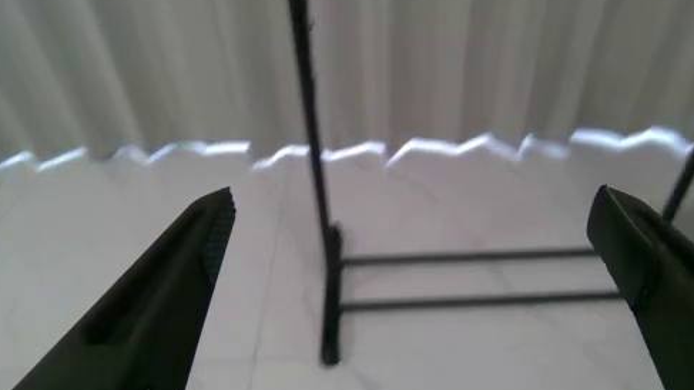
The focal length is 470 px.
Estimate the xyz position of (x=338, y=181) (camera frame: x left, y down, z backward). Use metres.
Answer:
(0.022, -0.041, -1.441)

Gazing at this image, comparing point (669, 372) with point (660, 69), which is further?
point (660, 69)

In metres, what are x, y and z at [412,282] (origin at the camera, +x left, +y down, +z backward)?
(-0.159, 0.209, -1.088)

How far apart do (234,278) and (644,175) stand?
1.26 m

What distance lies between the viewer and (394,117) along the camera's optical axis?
4.844 feet

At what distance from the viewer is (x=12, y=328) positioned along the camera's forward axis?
3.479ft

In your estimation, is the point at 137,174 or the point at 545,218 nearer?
the point at 545,218

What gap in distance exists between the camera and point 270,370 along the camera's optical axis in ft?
3.03

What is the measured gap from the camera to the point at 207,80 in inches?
57.35

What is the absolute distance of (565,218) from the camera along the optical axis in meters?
1.24

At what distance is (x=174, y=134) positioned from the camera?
5.153ft

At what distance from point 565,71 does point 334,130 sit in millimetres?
741

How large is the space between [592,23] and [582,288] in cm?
76.6

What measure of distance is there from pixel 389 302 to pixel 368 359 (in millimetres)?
149

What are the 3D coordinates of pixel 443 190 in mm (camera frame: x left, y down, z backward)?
(-295, -14, -1379)

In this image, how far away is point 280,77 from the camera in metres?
1.46

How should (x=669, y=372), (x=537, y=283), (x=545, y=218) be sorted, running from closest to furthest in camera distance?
(x=669, y=372)
(x=537, y=283)
(x=545, y=218)

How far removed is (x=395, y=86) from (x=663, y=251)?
1318mm

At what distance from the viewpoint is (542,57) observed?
1.36 meters

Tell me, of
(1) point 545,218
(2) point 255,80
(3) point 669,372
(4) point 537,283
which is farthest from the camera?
(2) point 255,80

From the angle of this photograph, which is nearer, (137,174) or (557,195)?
(557,195)

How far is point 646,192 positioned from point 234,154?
4.245ft

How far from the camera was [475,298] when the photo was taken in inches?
40.55
